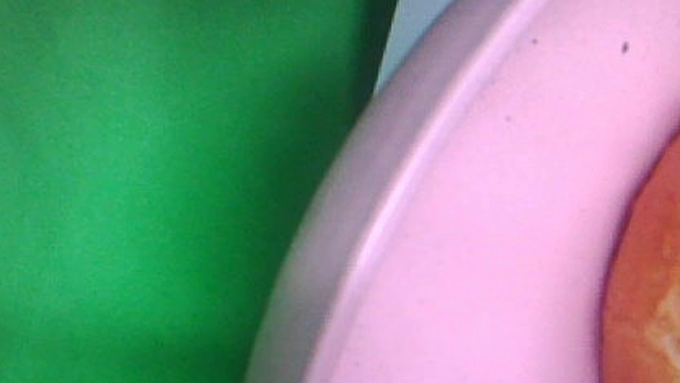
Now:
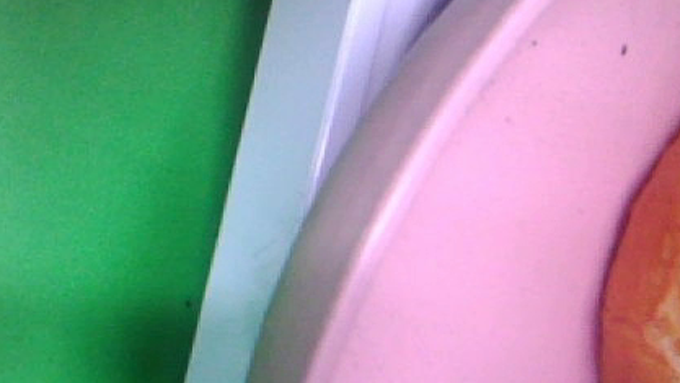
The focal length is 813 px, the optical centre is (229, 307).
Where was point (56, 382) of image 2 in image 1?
[194, 337]
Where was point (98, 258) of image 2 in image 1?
[234, 228]
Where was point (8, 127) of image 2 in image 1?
[168, 110]
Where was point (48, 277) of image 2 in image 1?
[192, 244]
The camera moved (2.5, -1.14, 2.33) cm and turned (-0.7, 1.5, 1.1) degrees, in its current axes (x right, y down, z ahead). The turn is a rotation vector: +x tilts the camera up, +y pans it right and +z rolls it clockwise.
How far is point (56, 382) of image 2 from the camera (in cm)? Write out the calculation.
In image 1: (194, 337)
Lens distortion: small
Corrected for the turn = (194, 337) rotated by (0.7, -1.5, -1.1) degrees = (173, 328)
Parallax in x = 173 − 56 = 117 px
Pixels from centre = 173 − 229 = -56 px
Depth = (focal length × move right − pixels from centre × move ahead) / parallax = (813 × 2.5 − (-56) × 2.33) / 117 = (2032.5 − (-130.48)) / 117 = 2162.98 / 117 = 18.5 cm
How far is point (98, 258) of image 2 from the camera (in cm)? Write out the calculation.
In image 1: (234, 228)
Lens distortion: small
Corrected for the turn = (234, 228) rotated by (0.7, -1.5, -1.1) degrees = (211, 218)
Parallax in x = 211 − 98 = 113 px
Pixels from centre = 211 − 229 = -18 px
Depth = (focal length × move right − pixels from centre × move ahead) / parallax = (813 × 2.5 − (-18) × 2.33) / 113 = (2032.5 − (-41.94)) / 113 = 2074.44 / 113 = 18.4 cm
